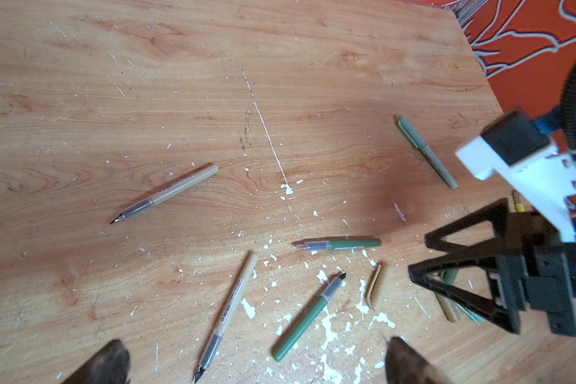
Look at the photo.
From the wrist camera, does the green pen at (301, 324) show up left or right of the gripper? right
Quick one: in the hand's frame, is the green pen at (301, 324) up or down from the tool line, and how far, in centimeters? down 14
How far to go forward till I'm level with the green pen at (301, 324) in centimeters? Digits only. 13
